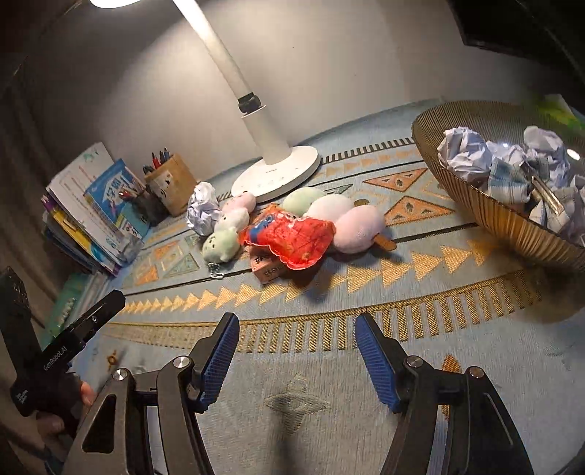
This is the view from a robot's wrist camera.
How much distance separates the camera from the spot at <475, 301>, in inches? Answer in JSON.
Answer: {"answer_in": 4.6}
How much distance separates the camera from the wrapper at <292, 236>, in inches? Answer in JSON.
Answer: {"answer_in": 7.1}
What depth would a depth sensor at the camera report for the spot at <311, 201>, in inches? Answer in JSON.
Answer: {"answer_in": 8.8}
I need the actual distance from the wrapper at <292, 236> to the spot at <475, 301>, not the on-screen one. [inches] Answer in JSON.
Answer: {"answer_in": 5.9}
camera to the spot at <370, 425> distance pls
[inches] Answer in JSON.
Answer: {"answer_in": 3.9}
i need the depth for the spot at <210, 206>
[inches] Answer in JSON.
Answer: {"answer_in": 11.6}
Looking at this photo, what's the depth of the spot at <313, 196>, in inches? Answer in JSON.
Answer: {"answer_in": 8.9}
